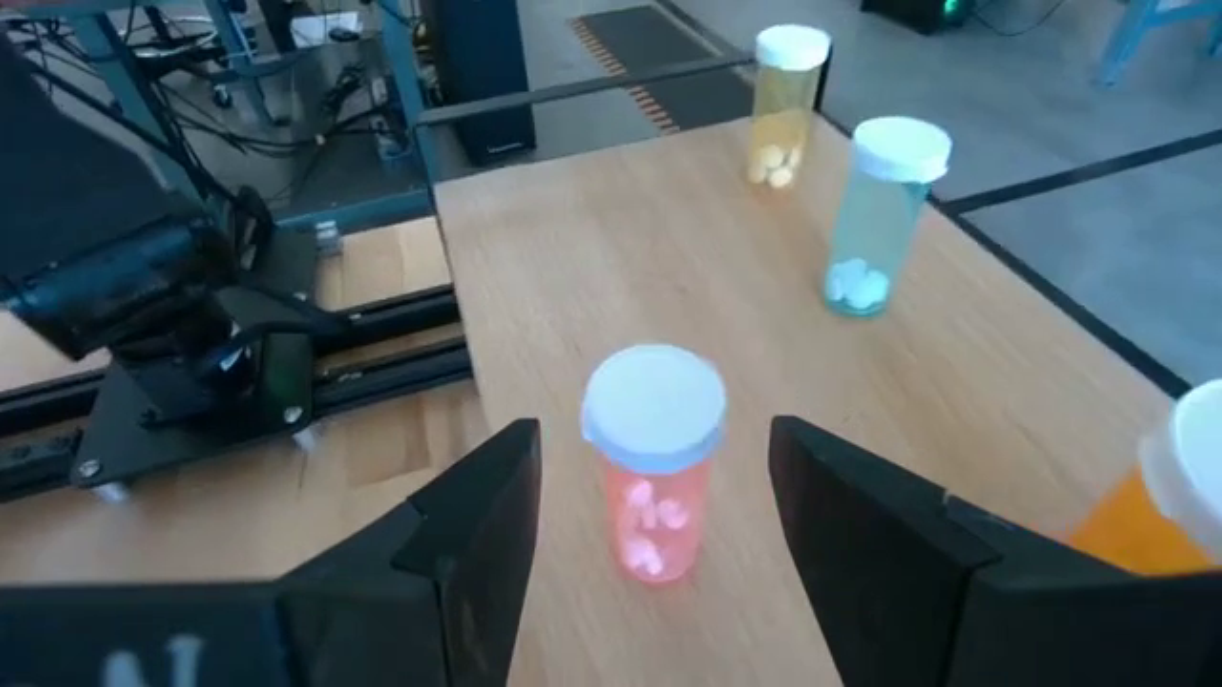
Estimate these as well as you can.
**For the pale green bottle located at (877, 216) and the reddish bottle located at (652, 485), whose distance to the camera is larger?
[A] the reddish bottle
[B] the pale green bottle**
B

**In this image, is the pale green bottle located at (877, 216) narrower than 0.4 inches?
[A] Yes
[B] No**
B

**longest dimension the pale green bottle located at (877, 216)
[A] 2.6 inches
[B] 5.3 inches**
A

